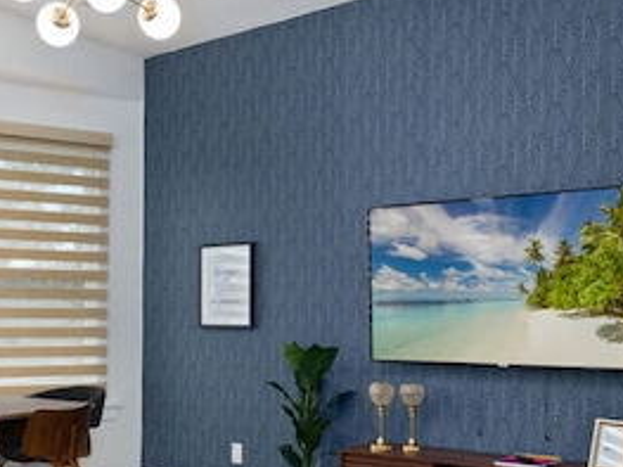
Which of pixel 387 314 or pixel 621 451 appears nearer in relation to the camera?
pixel 621 451

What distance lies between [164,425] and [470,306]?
7.83ft

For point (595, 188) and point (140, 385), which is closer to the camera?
point (595, 188)

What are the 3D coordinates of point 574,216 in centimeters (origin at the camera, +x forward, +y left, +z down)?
(420, -123, -6)

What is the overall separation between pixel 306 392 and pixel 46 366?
73.2 inches

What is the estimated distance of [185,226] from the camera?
575 centimetres

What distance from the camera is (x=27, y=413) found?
3668 millimetres

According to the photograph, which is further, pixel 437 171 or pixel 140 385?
pixel 140 385

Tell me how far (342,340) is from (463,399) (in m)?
0.82

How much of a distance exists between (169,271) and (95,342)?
0.71 meters

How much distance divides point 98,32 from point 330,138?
1.69 m

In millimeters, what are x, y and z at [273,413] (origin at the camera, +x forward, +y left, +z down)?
(5217, 239, 1130)

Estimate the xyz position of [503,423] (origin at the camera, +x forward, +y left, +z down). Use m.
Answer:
(4.35, -0.97, 0.97)

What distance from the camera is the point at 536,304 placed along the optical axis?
4.27 meters

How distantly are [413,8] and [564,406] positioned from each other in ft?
7.45

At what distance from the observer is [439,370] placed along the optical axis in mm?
4586

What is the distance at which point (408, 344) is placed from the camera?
464 centimetres

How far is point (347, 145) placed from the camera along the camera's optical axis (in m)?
5.08

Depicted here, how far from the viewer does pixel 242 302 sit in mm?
5385

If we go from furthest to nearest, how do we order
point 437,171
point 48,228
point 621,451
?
point 48,228
point 437,171
point 621,451

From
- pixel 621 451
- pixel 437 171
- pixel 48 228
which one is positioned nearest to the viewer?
pixel 621 451

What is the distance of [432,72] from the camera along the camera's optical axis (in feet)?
15.7

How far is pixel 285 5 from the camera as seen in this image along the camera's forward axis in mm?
5188
